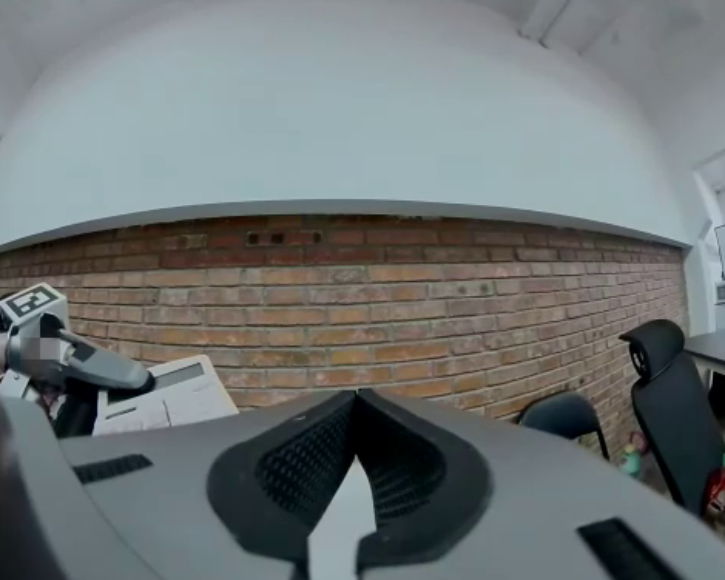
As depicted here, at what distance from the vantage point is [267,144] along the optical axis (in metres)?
0.566

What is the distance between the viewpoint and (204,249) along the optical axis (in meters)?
0.653

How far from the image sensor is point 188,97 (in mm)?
549

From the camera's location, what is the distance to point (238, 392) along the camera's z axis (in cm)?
61.6

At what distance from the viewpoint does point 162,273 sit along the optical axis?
627mm

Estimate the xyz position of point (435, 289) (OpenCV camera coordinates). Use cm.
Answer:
(23.3, -0.1, 72.2)

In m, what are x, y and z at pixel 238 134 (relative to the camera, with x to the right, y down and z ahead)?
(-0.372, -0.458, 0.559)

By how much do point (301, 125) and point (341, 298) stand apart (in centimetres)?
53.4

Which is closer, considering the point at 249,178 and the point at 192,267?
the point at 249,178

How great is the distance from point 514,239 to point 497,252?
10.6 centimetres

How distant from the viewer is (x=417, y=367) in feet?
2.249

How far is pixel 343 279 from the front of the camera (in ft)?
2.275

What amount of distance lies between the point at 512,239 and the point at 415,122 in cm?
55.2

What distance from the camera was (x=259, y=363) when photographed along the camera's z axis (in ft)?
2.085

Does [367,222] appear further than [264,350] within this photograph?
Yes

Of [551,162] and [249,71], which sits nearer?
[249,71]

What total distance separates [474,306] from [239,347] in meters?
0.748

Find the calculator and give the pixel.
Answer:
(162, 401)
